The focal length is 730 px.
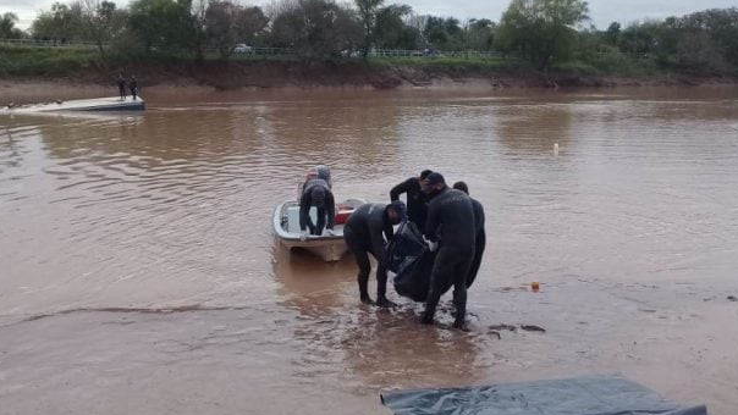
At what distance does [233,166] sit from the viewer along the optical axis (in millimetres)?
19428

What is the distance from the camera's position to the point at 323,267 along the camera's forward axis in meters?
10.4

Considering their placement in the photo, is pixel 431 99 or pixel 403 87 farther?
pixel 403 87

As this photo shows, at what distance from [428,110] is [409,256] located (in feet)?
111

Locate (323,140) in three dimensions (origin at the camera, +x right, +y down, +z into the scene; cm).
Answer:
(-161, -235, 2559)

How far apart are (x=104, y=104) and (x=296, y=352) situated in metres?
30.8

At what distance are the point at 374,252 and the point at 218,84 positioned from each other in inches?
2119

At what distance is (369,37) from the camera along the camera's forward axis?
71585 mm

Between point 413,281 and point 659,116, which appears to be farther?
point 659,116

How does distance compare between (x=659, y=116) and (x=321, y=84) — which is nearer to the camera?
(x=659, y=116)

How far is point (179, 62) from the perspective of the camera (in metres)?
62.0

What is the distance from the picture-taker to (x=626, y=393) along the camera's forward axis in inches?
237

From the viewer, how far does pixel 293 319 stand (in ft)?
27.2

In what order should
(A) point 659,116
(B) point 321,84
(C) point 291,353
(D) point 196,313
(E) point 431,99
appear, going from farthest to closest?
(B) point 321,84, (E) point 431,99, (A) point 659,116, (D) point 196,313, (C) point 291,353

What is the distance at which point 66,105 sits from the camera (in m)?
36.1

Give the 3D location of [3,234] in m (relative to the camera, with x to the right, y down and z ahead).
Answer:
(-6.14, 0.46, 12.32)

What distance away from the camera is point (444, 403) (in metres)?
5.93

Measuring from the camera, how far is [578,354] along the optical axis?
7.13 metres

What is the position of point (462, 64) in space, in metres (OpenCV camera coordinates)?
(9.50, -14.60, 73.39)

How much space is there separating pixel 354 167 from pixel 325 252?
9.53 metres

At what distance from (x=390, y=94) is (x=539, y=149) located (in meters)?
36.4

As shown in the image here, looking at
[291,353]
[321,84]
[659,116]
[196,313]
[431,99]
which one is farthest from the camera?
[321,84]

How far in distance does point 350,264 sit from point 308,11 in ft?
195
